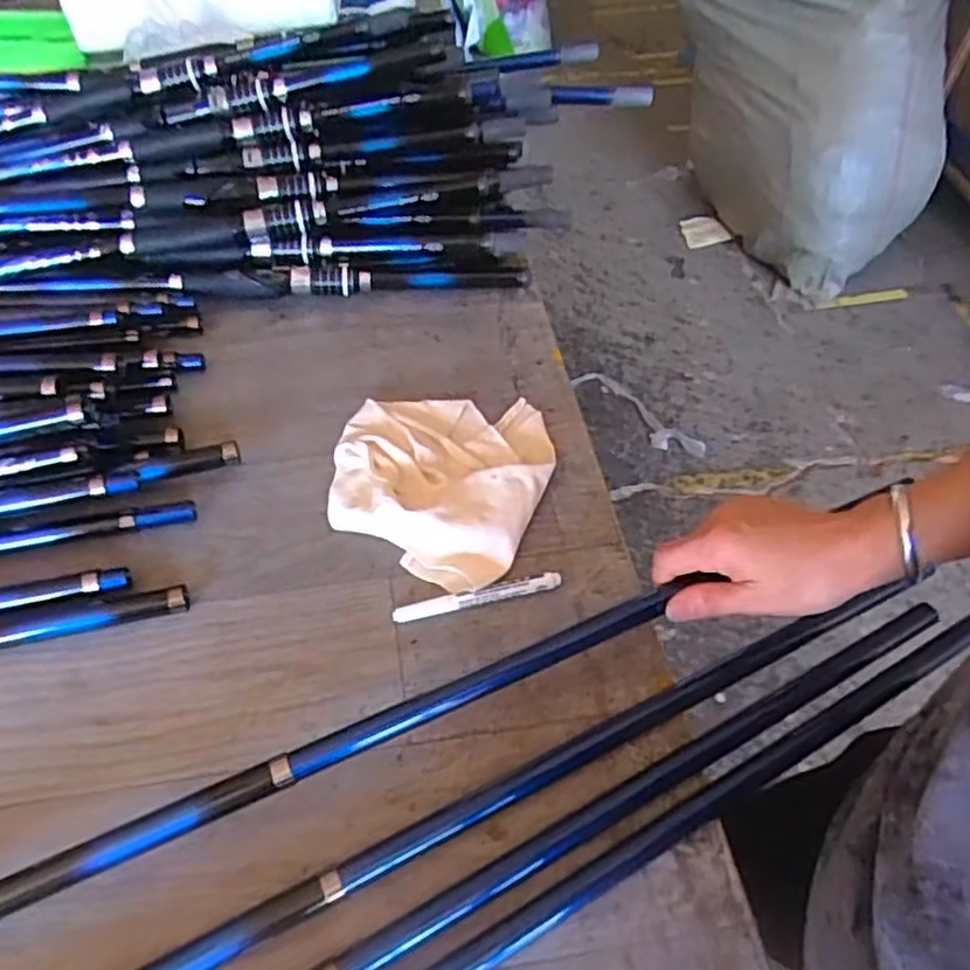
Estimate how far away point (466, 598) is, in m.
0.536
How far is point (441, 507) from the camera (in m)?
0.578
